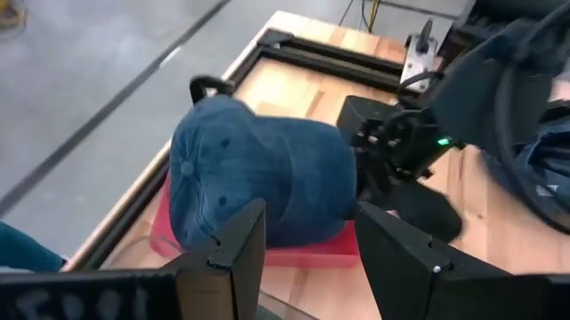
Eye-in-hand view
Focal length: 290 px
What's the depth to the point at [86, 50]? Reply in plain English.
The point at [86, 50] appears at a camera distance of 2.01 metres.
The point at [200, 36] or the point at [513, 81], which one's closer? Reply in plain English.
Looking at the point at [513, 81] and the point at [200, 36], what sits nearer the lens is the point at [513, 81].
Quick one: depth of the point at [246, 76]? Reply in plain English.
The point at [246, 76] is at a depth of 0.56 metres.
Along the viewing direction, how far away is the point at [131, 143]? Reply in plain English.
The point at [131, 143] appears at a camera distance of 1.53 metres.
